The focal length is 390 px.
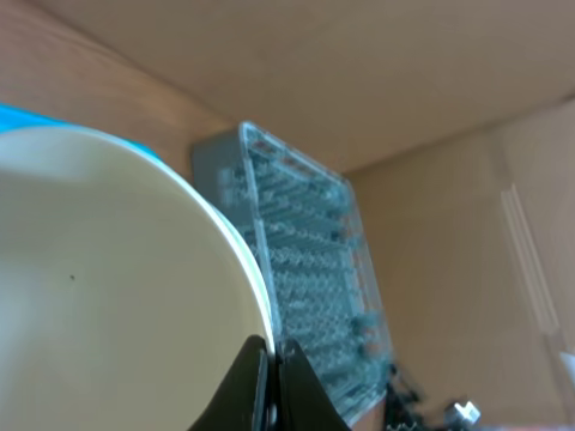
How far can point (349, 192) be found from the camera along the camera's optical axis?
1.010 m

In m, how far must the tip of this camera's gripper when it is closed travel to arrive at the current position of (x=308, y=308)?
0.611

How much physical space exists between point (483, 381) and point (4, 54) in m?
1.219

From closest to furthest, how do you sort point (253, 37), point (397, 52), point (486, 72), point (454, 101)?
1. point (253, 37)
2. point (397, 52)
3. point (486, 72)
4. point (454, 101)

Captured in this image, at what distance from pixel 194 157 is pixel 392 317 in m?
0.828

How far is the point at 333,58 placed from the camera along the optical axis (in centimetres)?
65.9

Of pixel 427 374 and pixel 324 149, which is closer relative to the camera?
pixel 324 149

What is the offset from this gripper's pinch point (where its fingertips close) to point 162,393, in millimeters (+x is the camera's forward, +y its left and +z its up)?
(38, 39, -28)

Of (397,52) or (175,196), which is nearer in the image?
(175,196)

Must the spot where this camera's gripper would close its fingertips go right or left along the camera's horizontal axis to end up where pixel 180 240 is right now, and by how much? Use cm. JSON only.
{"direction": "left", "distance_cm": 3.1}

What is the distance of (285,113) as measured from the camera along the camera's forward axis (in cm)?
80.8

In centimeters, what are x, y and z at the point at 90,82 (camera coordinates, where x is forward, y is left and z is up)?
(48.7, 25.3, 17.1)

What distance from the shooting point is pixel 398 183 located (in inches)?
46.98

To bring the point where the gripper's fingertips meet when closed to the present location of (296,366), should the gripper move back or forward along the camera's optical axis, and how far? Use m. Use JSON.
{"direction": "back", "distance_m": 0.020}

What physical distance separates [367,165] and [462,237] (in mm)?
346

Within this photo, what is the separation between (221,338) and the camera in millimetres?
128

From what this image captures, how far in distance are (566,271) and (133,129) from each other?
103.1cm

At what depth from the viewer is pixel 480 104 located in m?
0.939

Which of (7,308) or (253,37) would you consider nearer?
(7,308)

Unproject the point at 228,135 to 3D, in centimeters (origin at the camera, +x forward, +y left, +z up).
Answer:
(60.1, 9.2, 12.3)

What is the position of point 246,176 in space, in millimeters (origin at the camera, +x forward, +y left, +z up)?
(576, 62, 57)

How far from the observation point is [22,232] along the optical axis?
0.427 feet

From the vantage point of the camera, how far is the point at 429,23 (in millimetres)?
618

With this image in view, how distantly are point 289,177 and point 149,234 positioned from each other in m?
0.679

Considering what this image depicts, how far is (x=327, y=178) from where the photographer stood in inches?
35.33

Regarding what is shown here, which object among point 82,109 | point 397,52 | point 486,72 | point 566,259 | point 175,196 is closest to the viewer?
point 175,196

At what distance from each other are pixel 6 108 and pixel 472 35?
69.3 centimetres
